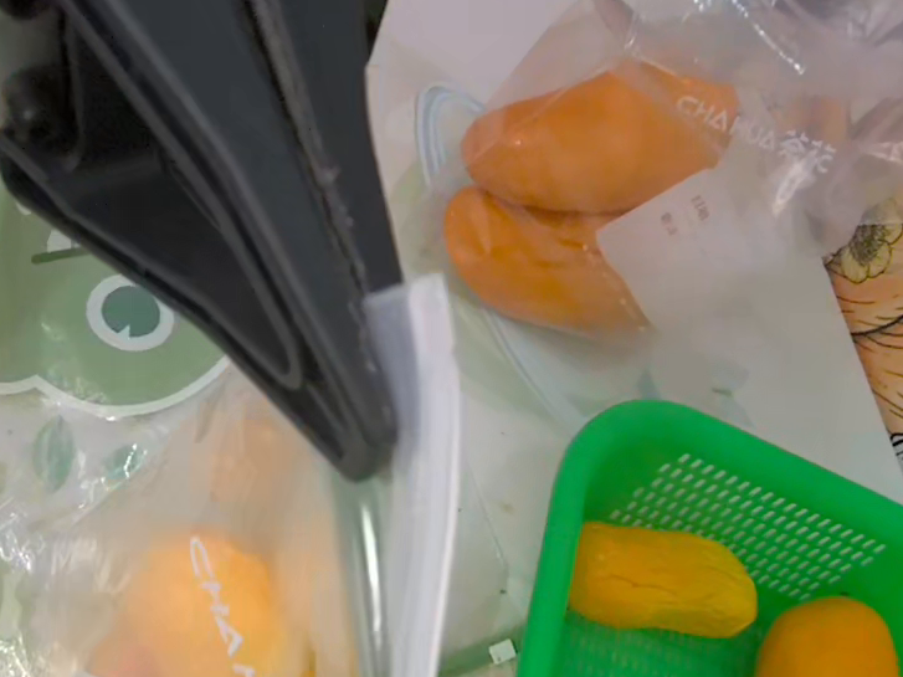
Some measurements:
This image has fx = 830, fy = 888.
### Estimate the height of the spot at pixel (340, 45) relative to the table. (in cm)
35.1

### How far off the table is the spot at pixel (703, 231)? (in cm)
13.4

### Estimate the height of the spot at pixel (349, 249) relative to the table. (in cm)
34.4

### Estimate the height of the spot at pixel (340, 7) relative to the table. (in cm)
35.3

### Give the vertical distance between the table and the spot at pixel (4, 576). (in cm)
0.0

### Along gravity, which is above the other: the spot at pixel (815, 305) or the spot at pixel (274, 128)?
spot at pixel (274, 128)

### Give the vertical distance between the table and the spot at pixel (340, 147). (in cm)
34.8

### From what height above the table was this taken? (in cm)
42.4

